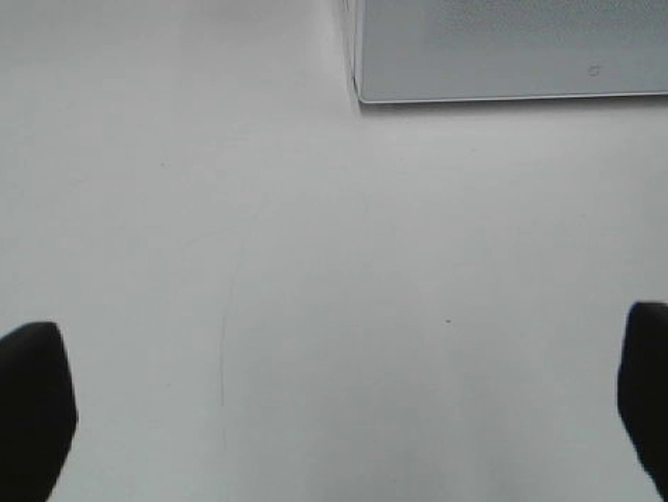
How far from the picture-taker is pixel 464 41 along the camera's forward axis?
19.39 inches

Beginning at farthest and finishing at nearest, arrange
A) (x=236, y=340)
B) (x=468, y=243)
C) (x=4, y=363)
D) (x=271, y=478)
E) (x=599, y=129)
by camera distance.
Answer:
1. (x=599, y=129)
2. (x=468, y=243)
3. (x=236, y=340)
4. (x=271, y=478)
5. (x=4, y=363)

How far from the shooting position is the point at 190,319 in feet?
1.40

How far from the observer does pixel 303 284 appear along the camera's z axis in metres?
0.44

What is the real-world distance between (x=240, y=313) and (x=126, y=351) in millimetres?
68

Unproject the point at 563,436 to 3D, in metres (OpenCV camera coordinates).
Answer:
(0.123, 0.100, 0.380)

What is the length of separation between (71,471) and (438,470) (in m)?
0.19

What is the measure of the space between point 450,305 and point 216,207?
6.80 inches

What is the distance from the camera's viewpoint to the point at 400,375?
402 mm

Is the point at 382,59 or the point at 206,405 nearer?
the point at 206,405

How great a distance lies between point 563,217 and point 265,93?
249 mm

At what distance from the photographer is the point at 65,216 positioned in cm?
47.5

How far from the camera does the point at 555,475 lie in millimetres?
367

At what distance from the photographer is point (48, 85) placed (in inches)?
22.03

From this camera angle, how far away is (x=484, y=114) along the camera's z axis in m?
0.54

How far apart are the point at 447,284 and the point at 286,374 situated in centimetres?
11.7

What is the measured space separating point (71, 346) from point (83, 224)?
9.4 centimetres

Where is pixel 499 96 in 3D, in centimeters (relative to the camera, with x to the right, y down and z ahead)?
(12.9, -12.0, 53.4)

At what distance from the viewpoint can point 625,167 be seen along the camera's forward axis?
0.51 meters

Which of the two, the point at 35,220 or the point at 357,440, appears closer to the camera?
the point at 357,440

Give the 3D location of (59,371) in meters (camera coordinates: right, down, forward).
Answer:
(-0.046, 0.020, 0.120)

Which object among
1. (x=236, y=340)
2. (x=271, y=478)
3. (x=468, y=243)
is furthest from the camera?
(x=468, y=243)

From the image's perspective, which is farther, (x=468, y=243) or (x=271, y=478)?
(x=468, y=243)
